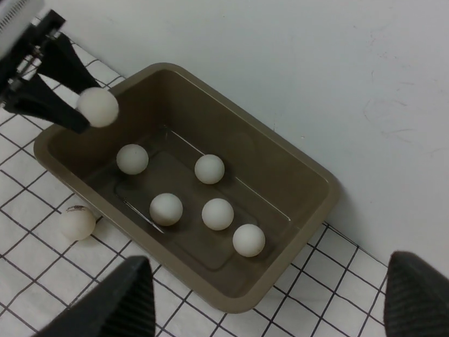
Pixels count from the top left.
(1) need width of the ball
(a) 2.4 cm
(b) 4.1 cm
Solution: (b) 4.1 cm
